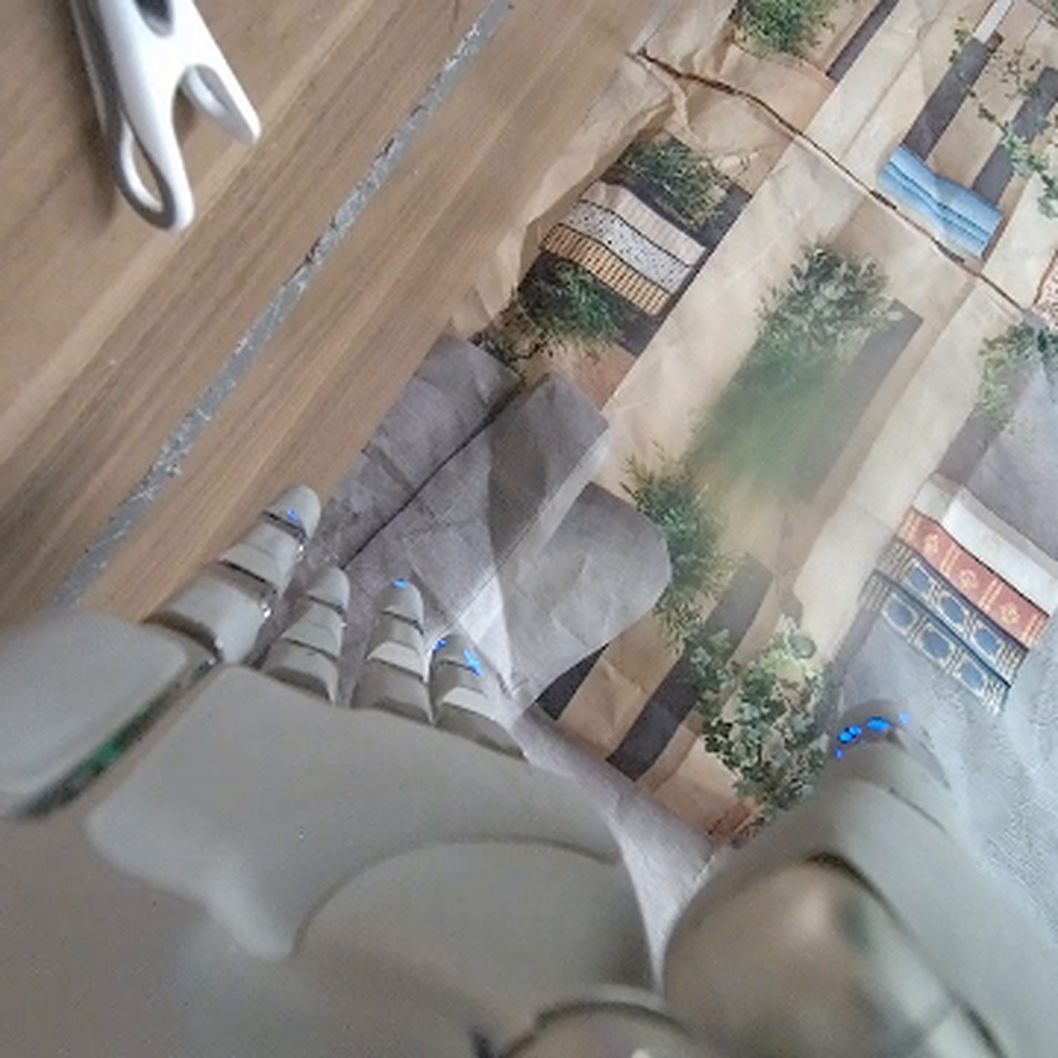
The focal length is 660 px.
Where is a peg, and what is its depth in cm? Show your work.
Position in the image: (160, 95)
Endpoints: (102, 123), (241, 85)
Size in pixels = √((241 - 102)² + (123 - 85)²) = 144 px
True size ≈ 3.1 cm
Distance = focal length × true size / size in pixels = 660 × 3.1 / 144 = 14.2 cm
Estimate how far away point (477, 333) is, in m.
0.559
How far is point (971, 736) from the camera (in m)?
0.526
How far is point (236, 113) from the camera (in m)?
0.154
